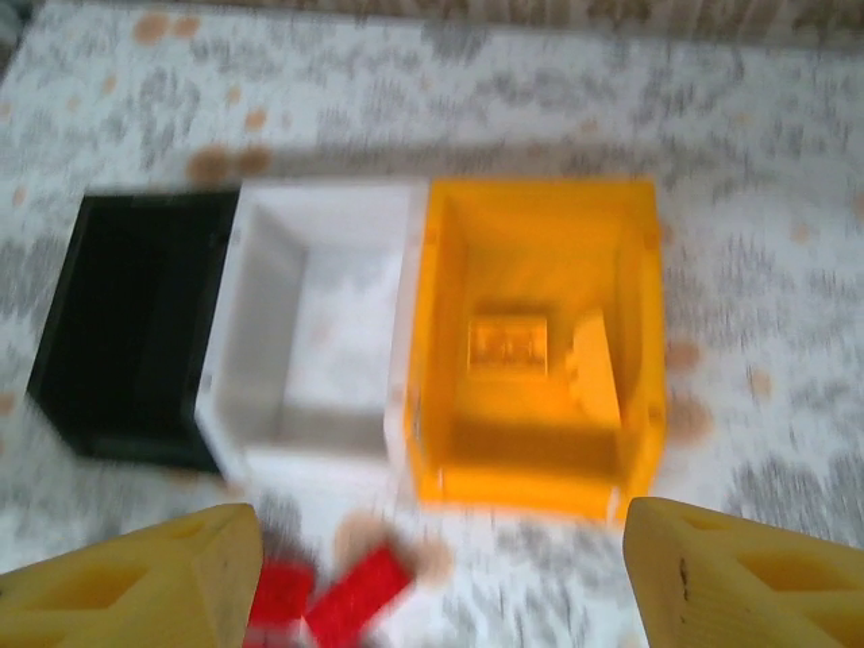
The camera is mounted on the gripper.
Which sideways direction should the gripper take to stay clear of the small red lego @ <346, 608>?
right
relative to the small red lego @ <346, 608>, is the orange bin @ <532, 415> down or up in the photo
up
To bring the small red lego @ <346, 608> to the orange bin @ <532, 415>, is the motion to the right or to the left in the image?
right
